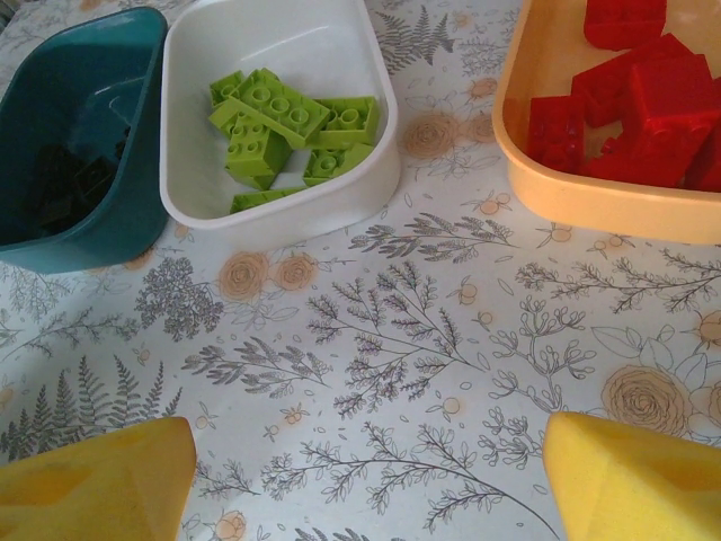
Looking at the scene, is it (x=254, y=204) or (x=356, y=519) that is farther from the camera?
(x=254, y=204)

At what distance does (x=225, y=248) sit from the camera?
338 mm

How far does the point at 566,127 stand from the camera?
0.270 m

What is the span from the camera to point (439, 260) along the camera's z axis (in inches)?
11.22

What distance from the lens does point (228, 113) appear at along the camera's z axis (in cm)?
34.7

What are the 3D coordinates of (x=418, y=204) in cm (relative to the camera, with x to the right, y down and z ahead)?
(3.8, -4.6, 30.6)

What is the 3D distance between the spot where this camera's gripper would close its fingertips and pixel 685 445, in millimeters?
57

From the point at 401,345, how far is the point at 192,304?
16.1 cm

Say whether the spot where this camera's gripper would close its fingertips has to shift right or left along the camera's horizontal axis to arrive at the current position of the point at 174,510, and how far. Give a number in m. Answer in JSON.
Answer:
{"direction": "left", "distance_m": 0.038}

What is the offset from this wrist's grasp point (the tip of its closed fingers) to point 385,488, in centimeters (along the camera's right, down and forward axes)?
(1.1, 8.3, 14.5)

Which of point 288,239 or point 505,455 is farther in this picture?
point 288,239

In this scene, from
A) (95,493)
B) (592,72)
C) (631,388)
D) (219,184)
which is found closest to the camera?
(95,493)

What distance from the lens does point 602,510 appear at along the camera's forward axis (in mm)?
73

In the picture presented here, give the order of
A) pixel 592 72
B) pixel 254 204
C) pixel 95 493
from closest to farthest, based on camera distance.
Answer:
pixel 95 493, pixel 592 72, pixel 254 204

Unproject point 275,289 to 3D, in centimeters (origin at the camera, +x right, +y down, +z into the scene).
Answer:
(-6.2, 1.3, 31.0)

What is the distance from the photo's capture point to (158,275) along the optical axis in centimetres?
34.5

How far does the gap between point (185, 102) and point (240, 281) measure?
6.09 inches

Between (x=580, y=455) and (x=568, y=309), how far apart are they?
188 millimetres

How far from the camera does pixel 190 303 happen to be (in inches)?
12.79

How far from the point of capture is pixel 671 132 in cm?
21.3

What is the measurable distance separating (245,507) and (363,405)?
91 mm

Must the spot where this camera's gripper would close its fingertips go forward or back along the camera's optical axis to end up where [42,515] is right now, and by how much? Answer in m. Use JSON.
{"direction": "back", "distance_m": 0.036}

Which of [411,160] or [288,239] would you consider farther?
[411,160]

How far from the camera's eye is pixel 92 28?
41.1 cm

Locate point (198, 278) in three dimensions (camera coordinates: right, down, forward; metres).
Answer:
(-0.125, 0.007, 0.332)

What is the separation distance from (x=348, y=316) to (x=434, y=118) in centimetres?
16.5

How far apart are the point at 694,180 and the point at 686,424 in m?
0.131
